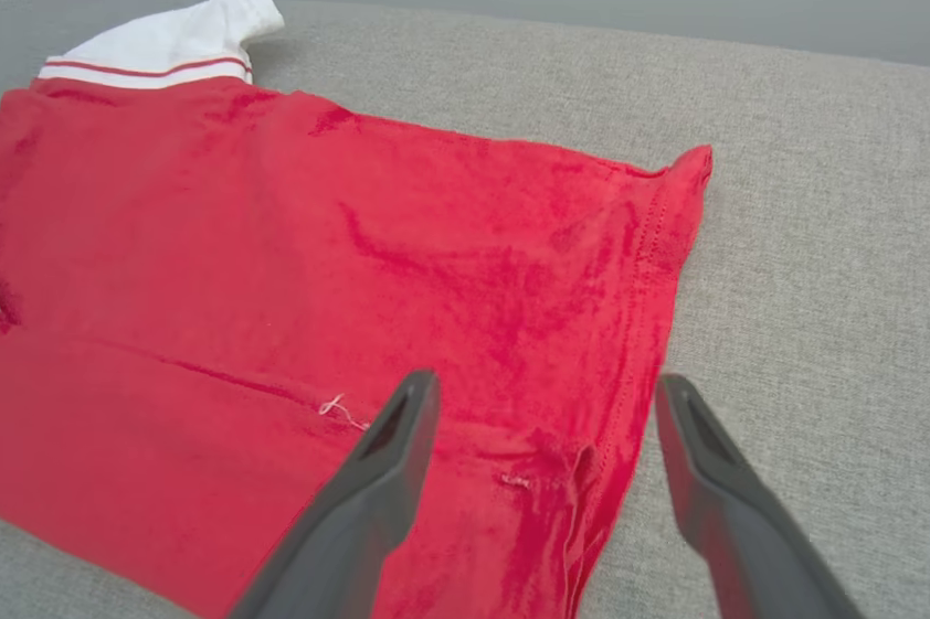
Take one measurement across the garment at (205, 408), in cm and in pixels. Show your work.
True size ≈ 23.7 cm
Edges: (145, 586), (313, 96)
Apparent size = sqrt((313 - 145)^2 + (586 - 96)^2) = 518 px
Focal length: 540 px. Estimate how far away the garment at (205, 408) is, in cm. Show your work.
Distance from the camera = focal length * true size / apparent size = 540 * 23.7 / 518 = 24.7 cm
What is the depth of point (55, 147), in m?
0.311
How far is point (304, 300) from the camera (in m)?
0.238
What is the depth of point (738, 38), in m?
0.490
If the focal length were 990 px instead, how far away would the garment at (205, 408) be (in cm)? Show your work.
Distance from the camera = focal length * true size / apparent size = 990 * 23.7 / 518 = 45.3 cm
